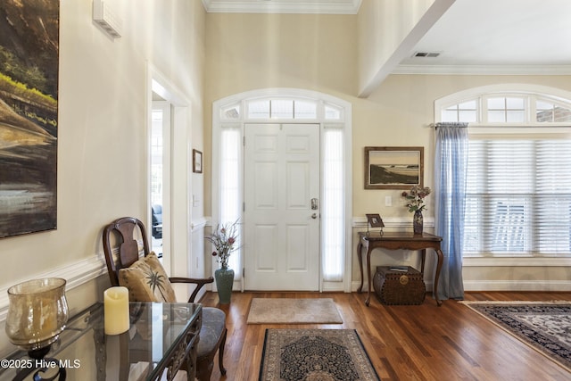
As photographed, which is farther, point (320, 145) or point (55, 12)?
point (320, 145)

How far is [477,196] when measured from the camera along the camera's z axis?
3.87 metres

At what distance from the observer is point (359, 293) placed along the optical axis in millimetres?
3750

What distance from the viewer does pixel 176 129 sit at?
3.10m

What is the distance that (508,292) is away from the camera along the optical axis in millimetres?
3840

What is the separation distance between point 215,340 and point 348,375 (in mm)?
1025

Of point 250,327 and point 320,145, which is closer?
point 250,327

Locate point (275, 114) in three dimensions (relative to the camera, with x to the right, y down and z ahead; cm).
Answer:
(-13, -99, 382)

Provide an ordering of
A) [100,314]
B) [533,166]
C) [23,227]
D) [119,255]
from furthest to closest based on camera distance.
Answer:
1. [533,166]
2. [119,255]
3. [100,314]
4. [23,227]

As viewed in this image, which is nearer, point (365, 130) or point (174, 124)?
point (174, 124)

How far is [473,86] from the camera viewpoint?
3.87 metres

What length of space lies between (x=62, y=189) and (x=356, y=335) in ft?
8.21

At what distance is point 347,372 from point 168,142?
266cm

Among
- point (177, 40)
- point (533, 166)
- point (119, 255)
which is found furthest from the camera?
point (533, 166)

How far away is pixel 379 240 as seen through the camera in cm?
338

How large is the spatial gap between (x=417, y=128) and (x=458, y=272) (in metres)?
1.89

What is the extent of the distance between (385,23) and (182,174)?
2453mm

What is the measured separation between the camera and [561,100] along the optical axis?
12.8 ft

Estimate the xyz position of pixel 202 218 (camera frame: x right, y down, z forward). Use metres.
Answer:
(-1.04, 0.34, 3.64)

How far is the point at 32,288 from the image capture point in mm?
1068

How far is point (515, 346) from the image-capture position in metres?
2.54

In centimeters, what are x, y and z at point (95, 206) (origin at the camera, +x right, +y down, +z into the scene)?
(-104, 9, 160)

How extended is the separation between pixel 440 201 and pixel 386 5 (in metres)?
2.32
